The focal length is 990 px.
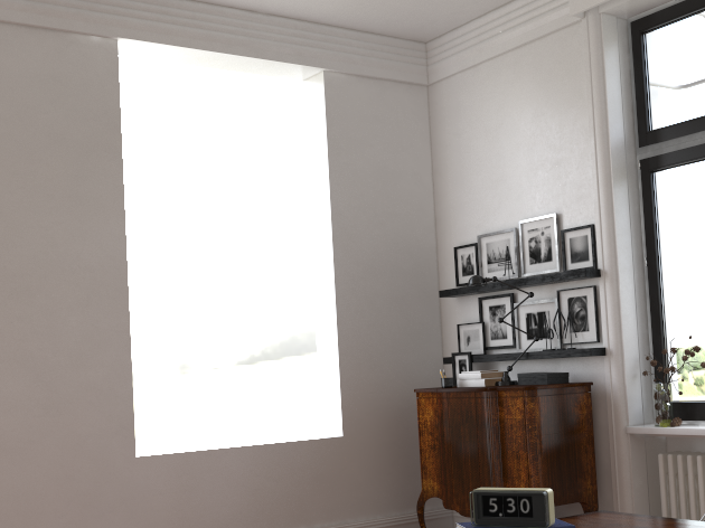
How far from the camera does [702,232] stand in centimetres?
635

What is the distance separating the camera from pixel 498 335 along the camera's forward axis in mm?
7413

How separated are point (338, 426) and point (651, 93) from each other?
3233 mm

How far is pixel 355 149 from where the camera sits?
25.4 feet

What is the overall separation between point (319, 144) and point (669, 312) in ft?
9.46

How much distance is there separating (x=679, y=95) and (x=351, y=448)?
3.37m

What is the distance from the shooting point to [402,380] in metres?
7.73

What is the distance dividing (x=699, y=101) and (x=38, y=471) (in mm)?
4765

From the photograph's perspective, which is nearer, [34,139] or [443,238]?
[34,139]

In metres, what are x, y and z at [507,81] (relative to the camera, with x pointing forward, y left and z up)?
(7.44, -1.15, 1.35)

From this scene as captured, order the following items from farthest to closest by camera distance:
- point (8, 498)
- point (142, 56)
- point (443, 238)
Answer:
point (443, 238)
point (142, 56)
point (8, 498)

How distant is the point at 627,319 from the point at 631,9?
205 centimetres

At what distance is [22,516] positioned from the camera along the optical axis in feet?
19.6

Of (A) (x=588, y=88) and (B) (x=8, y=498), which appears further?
(A) (x=588, y=88)

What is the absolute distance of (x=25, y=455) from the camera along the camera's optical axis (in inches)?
237

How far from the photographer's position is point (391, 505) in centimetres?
752

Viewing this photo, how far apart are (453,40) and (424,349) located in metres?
2.44

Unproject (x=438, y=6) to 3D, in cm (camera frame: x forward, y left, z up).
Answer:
(740, -63, 188)

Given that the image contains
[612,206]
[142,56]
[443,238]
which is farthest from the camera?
[443,238]

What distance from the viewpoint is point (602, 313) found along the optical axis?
21.7 ft

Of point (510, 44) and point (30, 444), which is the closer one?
point (30, 444)

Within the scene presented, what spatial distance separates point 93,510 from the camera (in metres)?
6.22

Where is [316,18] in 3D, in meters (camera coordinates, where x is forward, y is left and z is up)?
(7.51, 0.27, 1.82)
